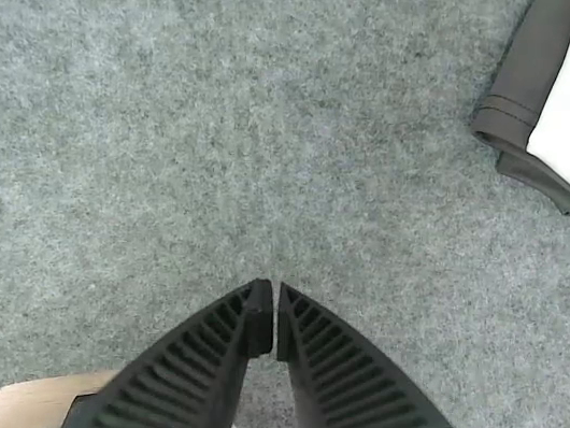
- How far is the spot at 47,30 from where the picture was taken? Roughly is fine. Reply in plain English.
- Somewhere near 9 in.
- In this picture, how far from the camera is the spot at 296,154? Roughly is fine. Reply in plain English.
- About 9 in from the camera.
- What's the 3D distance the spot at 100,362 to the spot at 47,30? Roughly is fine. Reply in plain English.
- roughly 6 in
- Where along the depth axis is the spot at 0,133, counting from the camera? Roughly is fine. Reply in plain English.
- Maybe 9 in.
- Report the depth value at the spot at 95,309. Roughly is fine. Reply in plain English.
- Close to 9 in.
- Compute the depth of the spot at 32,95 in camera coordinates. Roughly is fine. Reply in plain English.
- Maybe 9 in.
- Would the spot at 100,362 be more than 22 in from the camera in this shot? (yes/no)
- no
